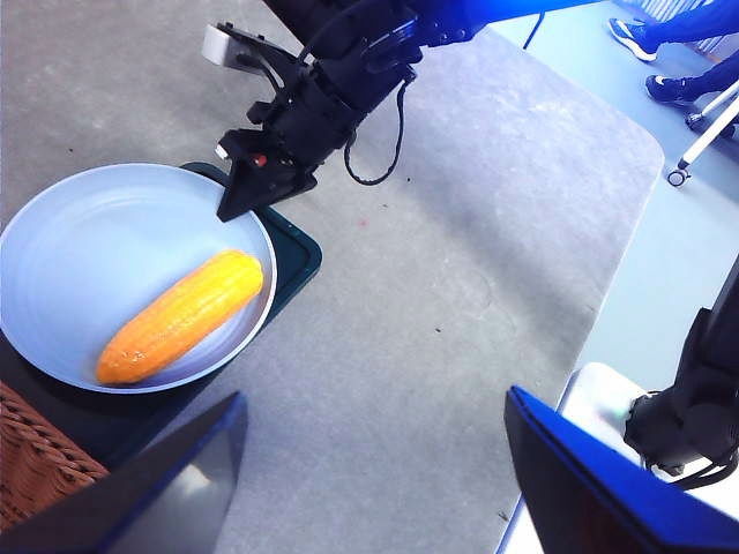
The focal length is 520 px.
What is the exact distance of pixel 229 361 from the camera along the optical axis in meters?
0.421

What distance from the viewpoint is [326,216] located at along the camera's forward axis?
537 millimetres

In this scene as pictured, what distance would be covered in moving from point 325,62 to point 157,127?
24.8 cm

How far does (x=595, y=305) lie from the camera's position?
0.576m

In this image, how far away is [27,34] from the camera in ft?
1.842

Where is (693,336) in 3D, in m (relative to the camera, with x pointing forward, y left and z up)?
(0.415, -0.248, -0.046)

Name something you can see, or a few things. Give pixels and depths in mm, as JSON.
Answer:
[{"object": "orange-yellow corn", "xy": [186, 315], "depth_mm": 391}, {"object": "black tray", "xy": [295, 247], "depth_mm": 498}, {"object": "light blue plate", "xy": [81, 230], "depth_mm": 445}, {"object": "brown wicker basket", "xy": [29, 461], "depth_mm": 304}]

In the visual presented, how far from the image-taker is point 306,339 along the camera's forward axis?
0.454m

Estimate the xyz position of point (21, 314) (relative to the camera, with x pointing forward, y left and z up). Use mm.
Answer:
(372, 252, -26)

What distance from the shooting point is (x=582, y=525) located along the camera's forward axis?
0.085m

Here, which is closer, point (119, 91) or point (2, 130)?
point (2, 130)

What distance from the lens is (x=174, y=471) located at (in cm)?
8.7

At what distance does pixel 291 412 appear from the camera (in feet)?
1.363

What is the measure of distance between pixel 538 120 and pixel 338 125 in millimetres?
436

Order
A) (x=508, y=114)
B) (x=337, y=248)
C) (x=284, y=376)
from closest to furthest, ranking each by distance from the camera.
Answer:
(x=284, y=376) → (x=337, y=248) → (x=508, y=114)

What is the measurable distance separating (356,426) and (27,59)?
19.78 inches

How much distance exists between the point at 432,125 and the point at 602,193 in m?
0.241

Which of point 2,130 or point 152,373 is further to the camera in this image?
point 2,130
